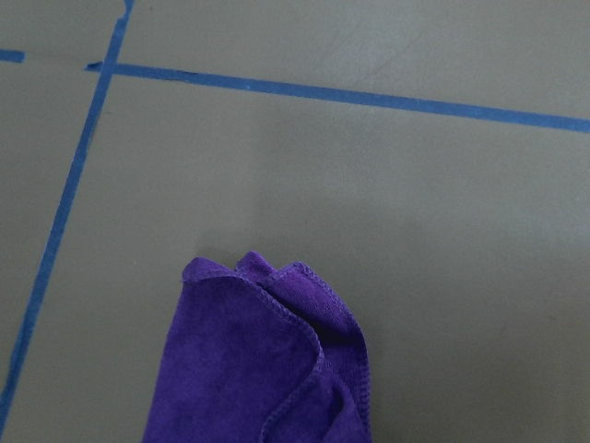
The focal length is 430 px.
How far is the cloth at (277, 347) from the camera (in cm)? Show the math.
Physical span ≈ 12.4 cm
Endpoints: (164, 347), (365, 347)
Span in pixels = 365 - 164 = 201 px
Distance = focal length × physical span / span in pixels = 430 × 12.4 / 201 = 26.5 cm
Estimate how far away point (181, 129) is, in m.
0.32
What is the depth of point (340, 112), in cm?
31.2
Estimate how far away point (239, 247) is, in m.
0.29
